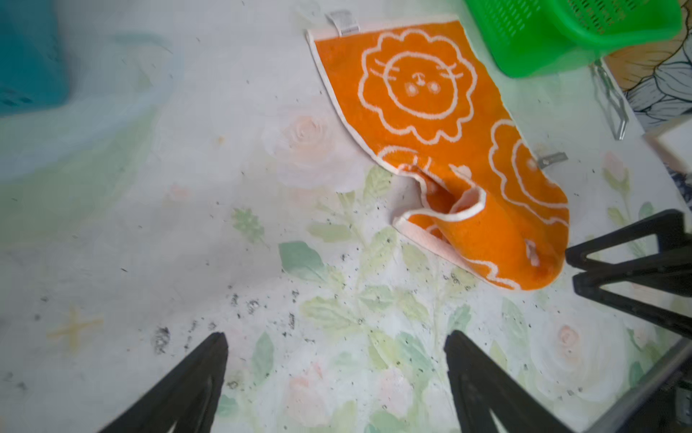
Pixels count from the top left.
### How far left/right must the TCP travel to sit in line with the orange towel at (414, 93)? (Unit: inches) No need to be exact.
Right by 4 inches.

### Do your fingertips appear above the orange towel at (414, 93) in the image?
No.

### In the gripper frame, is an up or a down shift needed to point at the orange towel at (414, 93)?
The gripper should go up.

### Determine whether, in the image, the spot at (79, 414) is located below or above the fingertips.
The spot at (79, 414) appears below the fingertips in the image.

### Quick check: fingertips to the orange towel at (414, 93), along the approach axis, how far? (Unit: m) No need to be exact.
0.28 meters.

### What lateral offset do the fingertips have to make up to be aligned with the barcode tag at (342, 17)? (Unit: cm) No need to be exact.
Right by 1 centimeter.

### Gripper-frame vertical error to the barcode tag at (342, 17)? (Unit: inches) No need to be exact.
Move the gripper 6 inches up.

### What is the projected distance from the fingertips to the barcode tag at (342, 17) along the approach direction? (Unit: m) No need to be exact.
0.32 meters.

